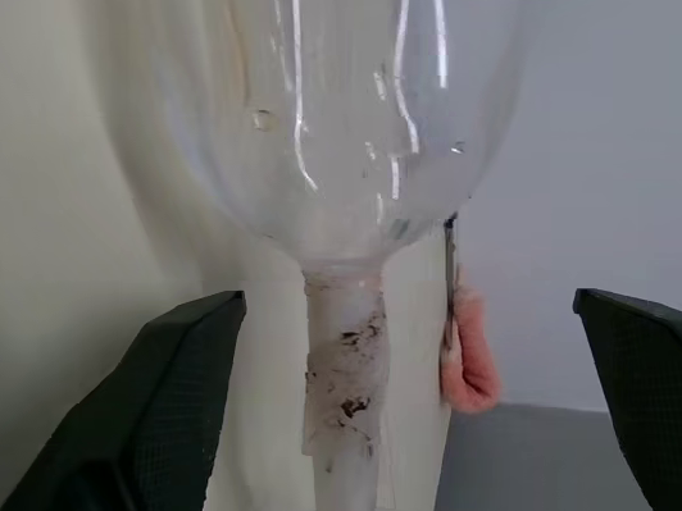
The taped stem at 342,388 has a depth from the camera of 3.7 in.
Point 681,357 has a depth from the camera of 2.7 in.
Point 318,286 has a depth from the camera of 3.8 in.
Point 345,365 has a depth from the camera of 3.7 in.
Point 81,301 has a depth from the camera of 3.7 in.
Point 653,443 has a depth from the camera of 2.9 in.
